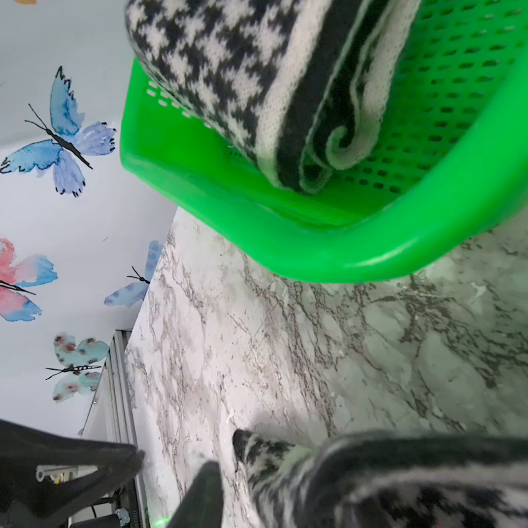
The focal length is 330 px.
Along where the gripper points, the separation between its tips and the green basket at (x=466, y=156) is 1.1 centimetres.
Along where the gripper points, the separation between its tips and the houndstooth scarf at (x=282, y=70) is 11.3 centimetres.
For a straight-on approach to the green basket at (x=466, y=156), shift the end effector 4.1 centimetres to the right and 8.1 centimetres up.
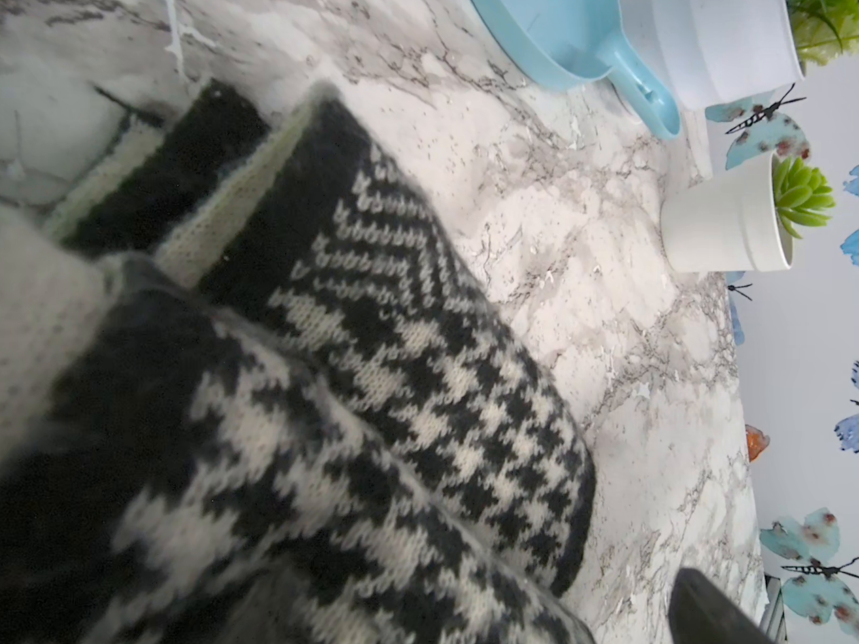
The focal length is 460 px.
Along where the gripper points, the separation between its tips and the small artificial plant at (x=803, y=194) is 29.8 centimetres.
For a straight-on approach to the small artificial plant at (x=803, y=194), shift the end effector 26.1 centimetres to the right and 1.5 centimetres up.
